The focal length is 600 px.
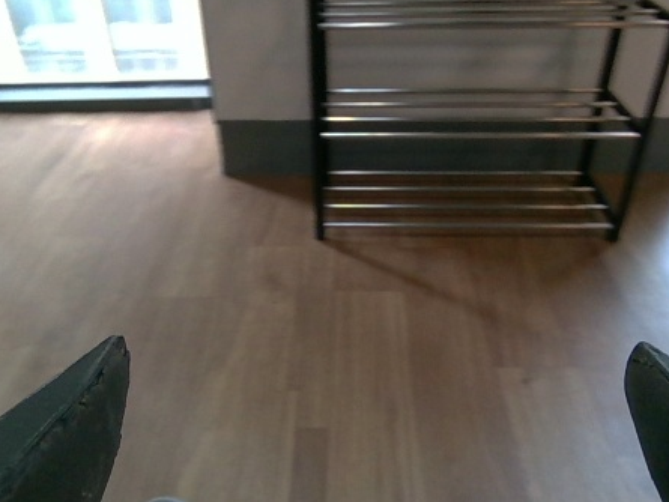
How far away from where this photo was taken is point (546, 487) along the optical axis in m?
0.64

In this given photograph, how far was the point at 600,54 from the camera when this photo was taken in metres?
1.01

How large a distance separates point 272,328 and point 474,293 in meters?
0.30

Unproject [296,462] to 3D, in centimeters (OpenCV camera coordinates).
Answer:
(-4.2, 23.4, 67.4)

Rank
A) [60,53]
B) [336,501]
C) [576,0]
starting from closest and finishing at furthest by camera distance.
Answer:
[336,501], [576,0], [60,53]

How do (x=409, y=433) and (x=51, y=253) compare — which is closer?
(x=409, y=433)

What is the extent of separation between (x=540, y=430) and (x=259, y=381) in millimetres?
340

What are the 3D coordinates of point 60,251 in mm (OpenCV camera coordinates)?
(-453, 1, 985)

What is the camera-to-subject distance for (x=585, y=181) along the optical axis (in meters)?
1.13

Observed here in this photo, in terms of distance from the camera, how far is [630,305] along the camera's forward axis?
0.86m

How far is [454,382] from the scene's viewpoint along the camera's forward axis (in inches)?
29.73

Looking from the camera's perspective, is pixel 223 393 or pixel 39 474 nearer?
pixel 39 474

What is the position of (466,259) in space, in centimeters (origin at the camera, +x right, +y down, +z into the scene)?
(21.0, 1.3, 95.7)

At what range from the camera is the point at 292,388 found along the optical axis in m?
0.75

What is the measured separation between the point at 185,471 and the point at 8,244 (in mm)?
579

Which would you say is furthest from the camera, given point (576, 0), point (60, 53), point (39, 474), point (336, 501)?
point (60, 53)

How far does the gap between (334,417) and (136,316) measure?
330 mm

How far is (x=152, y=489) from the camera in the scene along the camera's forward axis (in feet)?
2.12

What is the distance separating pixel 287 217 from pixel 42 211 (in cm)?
45.7

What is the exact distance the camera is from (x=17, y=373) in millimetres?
774

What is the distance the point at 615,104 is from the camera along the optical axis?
102.1 centimetres

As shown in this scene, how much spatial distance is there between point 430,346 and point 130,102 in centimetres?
102.7
